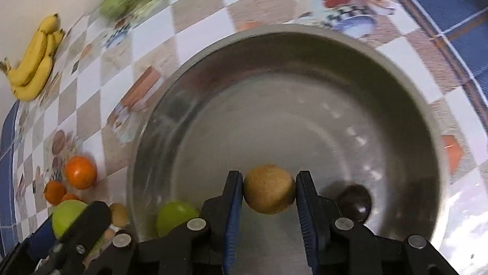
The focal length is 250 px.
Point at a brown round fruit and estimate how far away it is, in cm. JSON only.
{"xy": [268, 186], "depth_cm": 11.1}
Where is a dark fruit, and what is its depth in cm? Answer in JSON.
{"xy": [355, 200], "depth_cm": 13.8}
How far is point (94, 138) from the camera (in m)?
0.251
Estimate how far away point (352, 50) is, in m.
0.155
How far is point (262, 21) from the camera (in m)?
0.223
